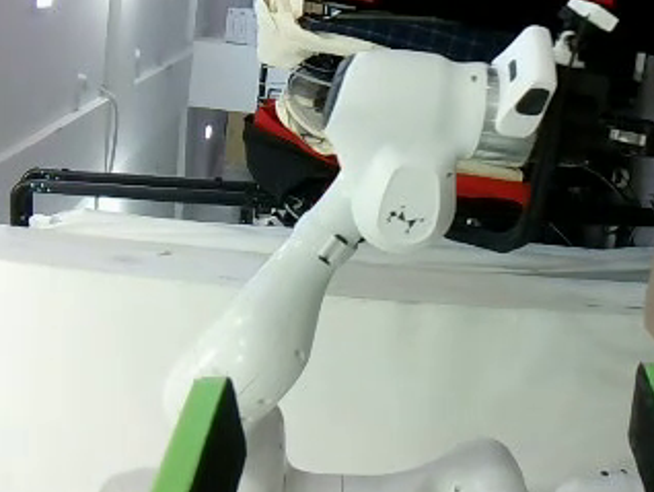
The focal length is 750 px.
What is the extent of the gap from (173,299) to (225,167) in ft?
11.21

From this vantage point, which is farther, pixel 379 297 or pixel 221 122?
pixel 221 122

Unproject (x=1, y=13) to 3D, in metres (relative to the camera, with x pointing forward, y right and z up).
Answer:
(2.442, -1.203, 0.801)

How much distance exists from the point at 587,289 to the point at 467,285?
14.29 inches

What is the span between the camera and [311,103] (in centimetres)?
174.2

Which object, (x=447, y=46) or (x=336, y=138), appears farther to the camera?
(x=447, y=46)

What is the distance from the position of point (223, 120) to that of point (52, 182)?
3.19 meters

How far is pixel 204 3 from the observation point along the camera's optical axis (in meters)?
5.04

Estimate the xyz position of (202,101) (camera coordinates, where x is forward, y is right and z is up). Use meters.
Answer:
(5.095, -0.881, 0.985)

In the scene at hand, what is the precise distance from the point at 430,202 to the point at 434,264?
1.57 metres

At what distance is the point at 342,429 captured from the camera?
2.00 m

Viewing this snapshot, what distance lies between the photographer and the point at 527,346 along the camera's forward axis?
6.349ft

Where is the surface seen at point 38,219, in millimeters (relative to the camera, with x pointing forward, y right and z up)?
(2242, -915, 69)

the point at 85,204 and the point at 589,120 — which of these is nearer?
the point at 589,120

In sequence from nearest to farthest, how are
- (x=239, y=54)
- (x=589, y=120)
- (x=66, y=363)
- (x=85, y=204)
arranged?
(x=589, y=120) < (x=66, y=363) < (x=85, y=204) < (x=239, y=54)

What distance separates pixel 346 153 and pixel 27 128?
255.5 cm

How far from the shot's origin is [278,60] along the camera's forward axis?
180.8 centimetres

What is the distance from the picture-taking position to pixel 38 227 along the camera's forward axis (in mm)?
2134

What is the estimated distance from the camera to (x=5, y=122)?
2.64 metres

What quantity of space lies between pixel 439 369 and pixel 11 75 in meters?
1.90

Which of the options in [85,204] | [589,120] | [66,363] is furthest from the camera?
[85,204]

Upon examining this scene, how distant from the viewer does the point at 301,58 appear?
1789 mm

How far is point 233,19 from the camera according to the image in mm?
5066
